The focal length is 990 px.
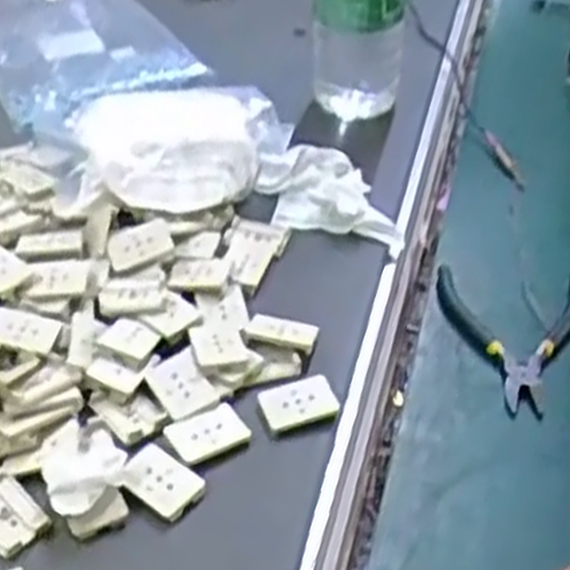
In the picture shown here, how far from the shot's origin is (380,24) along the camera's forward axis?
2.220ft

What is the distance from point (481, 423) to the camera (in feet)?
1.828

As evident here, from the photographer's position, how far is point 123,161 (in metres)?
0.586

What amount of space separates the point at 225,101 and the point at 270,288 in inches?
5.77

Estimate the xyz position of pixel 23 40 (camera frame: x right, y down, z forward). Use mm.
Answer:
(-204, -190, 780)

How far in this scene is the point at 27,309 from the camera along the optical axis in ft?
1.764

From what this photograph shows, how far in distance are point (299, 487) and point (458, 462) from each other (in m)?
0.097

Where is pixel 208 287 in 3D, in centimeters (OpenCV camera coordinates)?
(-4.4, 0.1, 56.8)

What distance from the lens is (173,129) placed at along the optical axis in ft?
2.049

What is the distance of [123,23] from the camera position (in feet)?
2.714

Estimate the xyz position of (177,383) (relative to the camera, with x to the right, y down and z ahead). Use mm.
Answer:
(-56, 51, 511)

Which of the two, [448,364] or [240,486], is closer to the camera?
[240,486]

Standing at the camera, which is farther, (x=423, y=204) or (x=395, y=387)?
(x=423, y=204)

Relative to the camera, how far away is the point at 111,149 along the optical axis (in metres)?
0.601

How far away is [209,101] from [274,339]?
19.6cm

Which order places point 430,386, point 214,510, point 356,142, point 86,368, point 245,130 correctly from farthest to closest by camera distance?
1. point 356,142
2. point 245,130
3. point 430,386
4. point 86,368
5. point 214,510

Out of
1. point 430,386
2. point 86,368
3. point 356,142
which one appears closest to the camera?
point 86,368

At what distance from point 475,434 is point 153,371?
181 millimetres

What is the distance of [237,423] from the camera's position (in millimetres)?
496

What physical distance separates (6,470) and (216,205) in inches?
8.87

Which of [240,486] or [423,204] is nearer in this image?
[240,486]

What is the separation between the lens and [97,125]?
2.089 feet

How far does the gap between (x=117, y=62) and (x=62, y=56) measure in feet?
0.143
